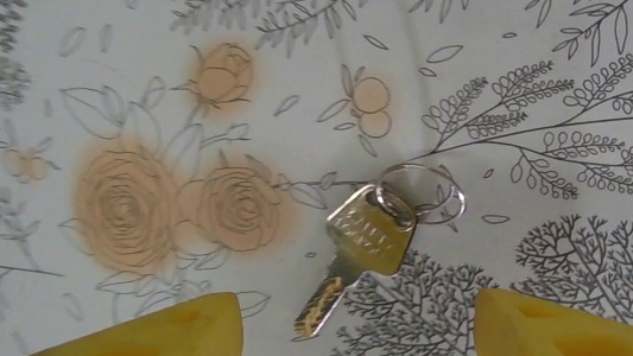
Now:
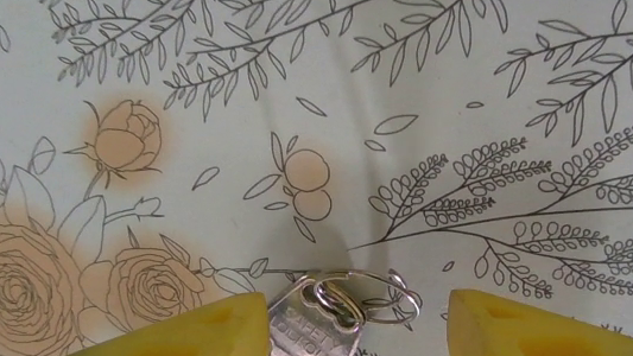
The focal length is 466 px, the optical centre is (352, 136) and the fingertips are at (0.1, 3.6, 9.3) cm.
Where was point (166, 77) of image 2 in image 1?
[259, 23]
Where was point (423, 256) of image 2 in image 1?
[467, 165]
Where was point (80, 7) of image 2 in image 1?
out of view
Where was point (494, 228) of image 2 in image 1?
[527, 138]
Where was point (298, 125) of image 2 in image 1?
[365, 57]
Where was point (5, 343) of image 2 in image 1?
[111, 255]
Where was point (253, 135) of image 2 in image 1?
[327, 67]
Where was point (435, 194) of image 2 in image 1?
[477, 111]
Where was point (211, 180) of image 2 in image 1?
[292, 107]
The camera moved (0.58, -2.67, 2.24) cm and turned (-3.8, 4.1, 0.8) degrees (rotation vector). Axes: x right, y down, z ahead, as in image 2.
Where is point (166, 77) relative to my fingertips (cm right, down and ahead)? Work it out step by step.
In image 1: (259, 23)
Lens distortion: small
With the camera's turn undone = (259, 23) rotated by (3.8, -4.1, -0.8) degrees = (220, -11)
Parallax in y = -11 - 77 = -88 px
Pixels from centre = -11 - 136 = -147 px
Depth = (focal length × move down - pixels from centre × move ahead) / parallax = (466 × (-2.67) - (-147) × 2.24) / (-88) = (-1244.22 - (-329.28)) / (-88) = -914.94 / (-88) = 10.4 cm
Right of the camera = (x - centre x) × depth / focal length = (166 - 352) × 10.4 / 466 = -4.2 cm
Down from the camera = (y - centre y) × depth / focal length = (77 - 136) × 10.4 / 466 = -1.3 cm
From the fingertips = (right, down, depth) - fingertips = (-4.2, -1.3, 10.4) - (0.1, 3.6, 9.3) = (-4.3, -4.9, 1.1) cm
Would the fingertips close on that exact spot? no
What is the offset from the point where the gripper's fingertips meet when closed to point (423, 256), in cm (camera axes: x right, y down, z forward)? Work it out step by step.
In image 1: (467, 165)
Lens distortion: small
With the camera's turn undone = (467, 165) rotated by (3.8, -4.1, -0.8) degrees = (432, 132)
Parallax in y = 132 - 256 = -124 px
Pixels from centre = 132 - 136 = -4 px
Depth = (focal length × move down - pixels from centre × move ahead) / parallax = (466 × (-2.67) - (-4) × 2.24) / (-124) = (-1244.22 - (-8.96)) / (-124) = -1235.26 / (-124) = 10.0 cm
Right of the camera = (x - centre x) × depth / focal length = (423 - 352) × 10.0 / 466 = 1.5 cm
Down from the camera = (y - centre y) × depth / focal length = (256 - 136) × 10.0 / 466 = 2.6 cm
From the fingertips = (right, down, depth) - fingertips = (1.5, 2.6, 10.0) - (0.1, 3.6, 9.3) = (1.4, -1.0, 0.7) cm
Would the fingertips close on that exact spot? maybe
